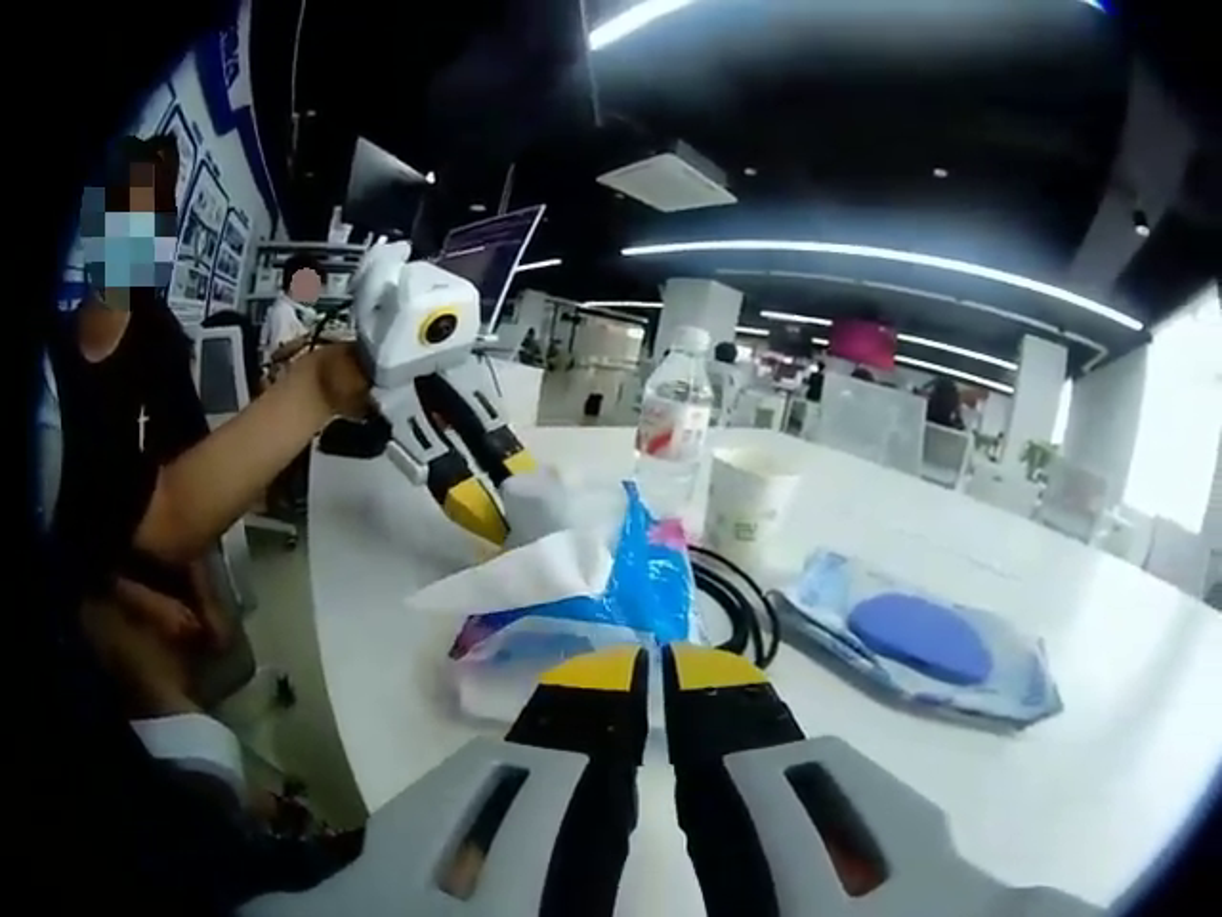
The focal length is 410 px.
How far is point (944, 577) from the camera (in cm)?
34.4
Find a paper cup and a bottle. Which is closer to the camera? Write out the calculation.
Paper cup: at (753, 486), depth ~ 28.3 cm
Bottle: at (676, 402), depth ~ 33.6 cm
Comparison: 28.3 < 33.6
Closer to the camera: paper cup
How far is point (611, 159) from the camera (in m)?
2.848
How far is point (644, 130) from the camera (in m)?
2.364
